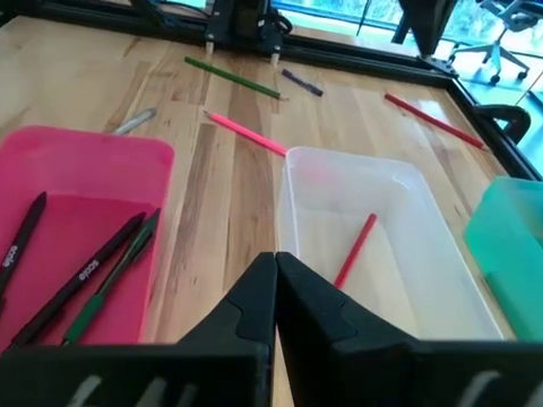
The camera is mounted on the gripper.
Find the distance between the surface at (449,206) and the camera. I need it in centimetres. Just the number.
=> 43.0
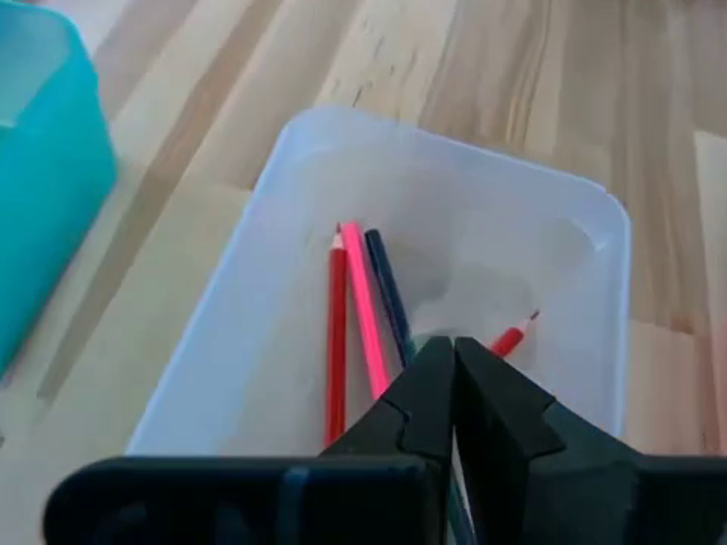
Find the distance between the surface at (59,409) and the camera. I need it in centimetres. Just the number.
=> 19.8
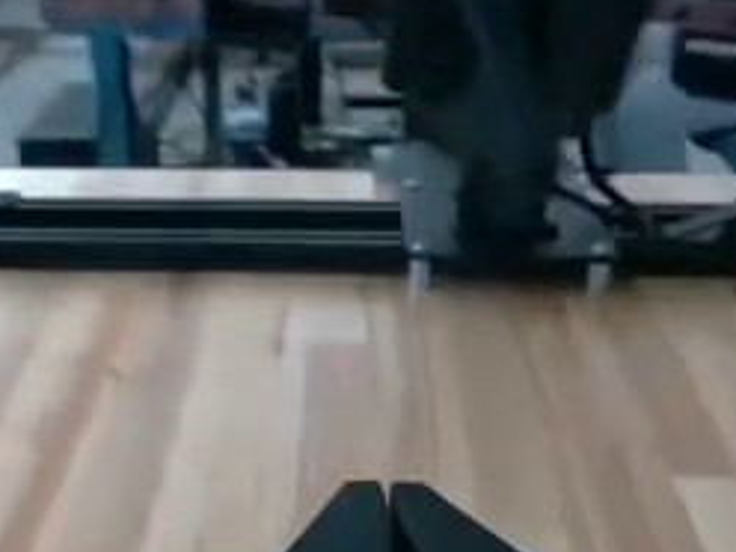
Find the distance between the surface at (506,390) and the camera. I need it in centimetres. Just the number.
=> 49.4
